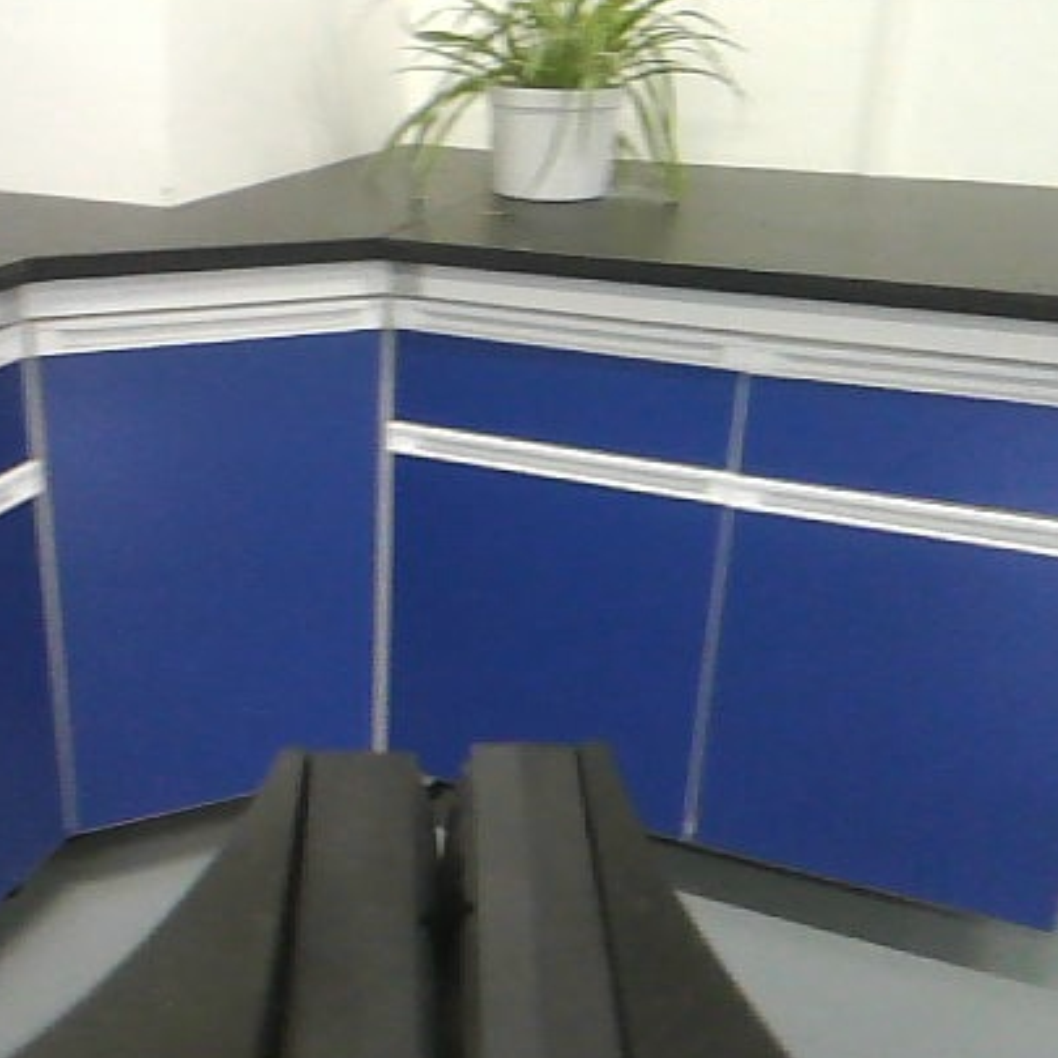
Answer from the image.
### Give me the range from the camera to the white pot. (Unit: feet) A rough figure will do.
5 feet

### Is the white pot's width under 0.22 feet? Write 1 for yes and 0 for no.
0

